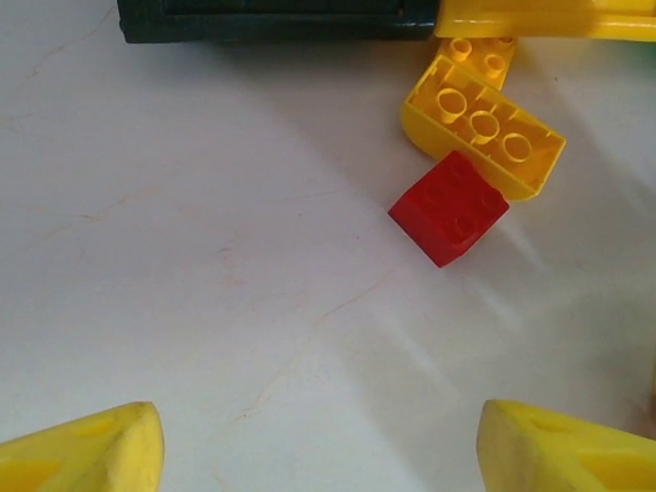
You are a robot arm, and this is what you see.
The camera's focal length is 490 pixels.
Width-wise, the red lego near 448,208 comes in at 3.5 centimeters.
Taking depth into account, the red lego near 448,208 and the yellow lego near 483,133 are 3.9 centimeters apart.
